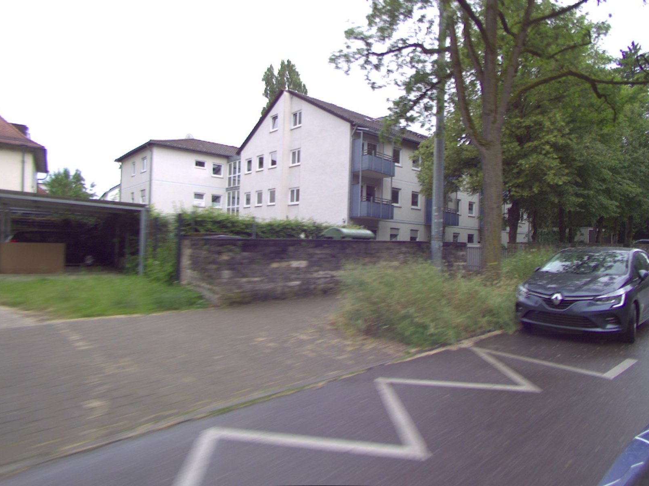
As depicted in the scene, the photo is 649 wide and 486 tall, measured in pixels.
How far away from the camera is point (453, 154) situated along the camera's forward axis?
1828 cm

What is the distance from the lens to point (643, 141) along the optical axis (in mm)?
29370

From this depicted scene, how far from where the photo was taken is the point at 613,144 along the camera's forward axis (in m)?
21.4

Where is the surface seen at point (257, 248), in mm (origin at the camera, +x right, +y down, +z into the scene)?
(-1463, 102, 8784)

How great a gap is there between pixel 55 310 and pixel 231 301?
3122 mm

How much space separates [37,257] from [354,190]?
54.8ft

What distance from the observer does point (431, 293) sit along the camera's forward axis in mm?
7030

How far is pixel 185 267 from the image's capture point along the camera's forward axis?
1015cm

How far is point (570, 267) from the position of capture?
8369 mm

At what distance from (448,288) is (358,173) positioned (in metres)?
19.2

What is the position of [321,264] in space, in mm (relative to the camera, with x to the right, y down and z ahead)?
(-85, 508, 9946)

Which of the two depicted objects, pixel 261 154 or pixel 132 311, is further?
pixel 261 154

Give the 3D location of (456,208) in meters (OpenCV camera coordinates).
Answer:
(10.42, -2.60, 31.73)

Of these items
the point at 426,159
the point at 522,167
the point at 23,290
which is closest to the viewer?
the point at 23,290

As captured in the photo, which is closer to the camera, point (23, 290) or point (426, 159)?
point (23, 290)

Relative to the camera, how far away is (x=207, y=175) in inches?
1416

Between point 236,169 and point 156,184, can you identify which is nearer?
point 156,184

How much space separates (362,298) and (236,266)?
9.44 ft

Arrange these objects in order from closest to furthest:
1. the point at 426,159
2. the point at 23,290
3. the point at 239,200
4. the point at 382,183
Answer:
the point at 23,290 → the point at 426,159 → the point at 382,183 → the point at 239,200

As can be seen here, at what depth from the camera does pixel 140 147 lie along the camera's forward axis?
114ft

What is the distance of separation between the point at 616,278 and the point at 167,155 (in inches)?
1319

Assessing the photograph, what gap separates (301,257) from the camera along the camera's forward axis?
9.57 m

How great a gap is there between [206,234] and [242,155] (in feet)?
84.6
